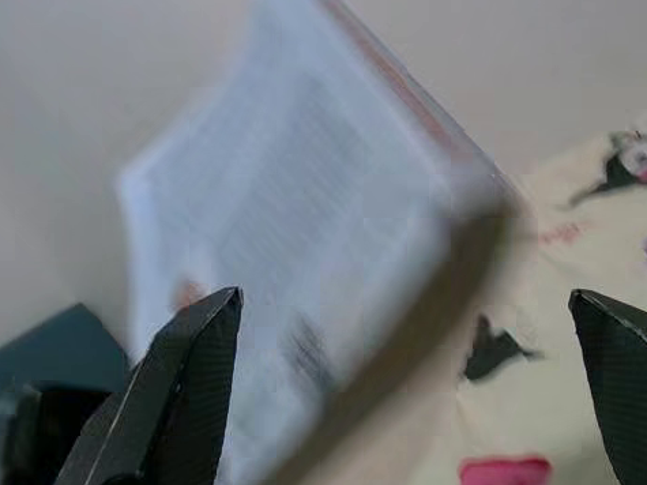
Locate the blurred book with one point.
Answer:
(322, 241)

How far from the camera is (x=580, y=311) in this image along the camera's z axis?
0.347 ft

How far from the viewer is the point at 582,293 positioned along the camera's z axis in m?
0.106

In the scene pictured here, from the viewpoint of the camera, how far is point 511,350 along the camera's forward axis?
55.0 cm

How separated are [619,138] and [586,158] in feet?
0.190

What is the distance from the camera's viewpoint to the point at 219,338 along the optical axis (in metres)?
0.097

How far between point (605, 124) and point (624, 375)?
90.3 cm

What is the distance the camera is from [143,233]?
26.5 cm

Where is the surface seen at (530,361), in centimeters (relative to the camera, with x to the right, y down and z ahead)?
(19.5, 11.2, 51.0)

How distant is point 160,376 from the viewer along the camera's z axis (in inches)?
3.08

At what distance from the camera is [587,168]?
858 millimetres

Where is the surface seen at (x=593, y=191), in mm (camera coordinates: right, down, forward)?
(405, -77, 800)

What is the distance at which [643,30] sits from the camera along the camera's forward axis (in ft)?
2.646

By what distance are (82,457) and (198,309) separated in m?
0.032

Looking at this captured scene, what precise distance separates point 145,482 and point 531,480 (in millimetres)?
369
